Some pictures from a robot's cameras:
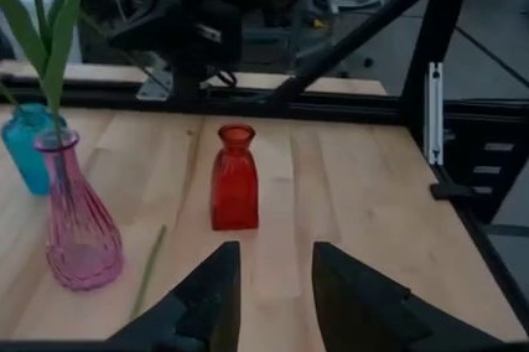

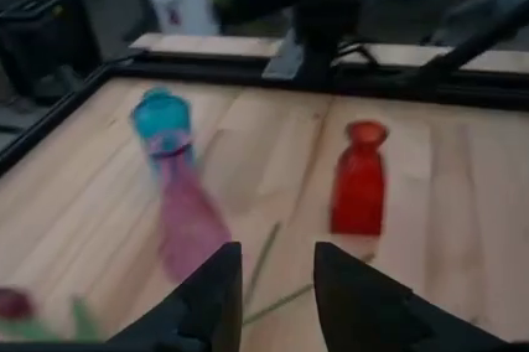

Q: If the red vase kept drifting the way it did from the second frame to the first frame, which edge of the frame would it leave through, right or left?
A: left
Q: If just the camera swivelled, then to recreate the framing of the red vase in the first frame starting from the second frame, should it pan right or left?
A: right
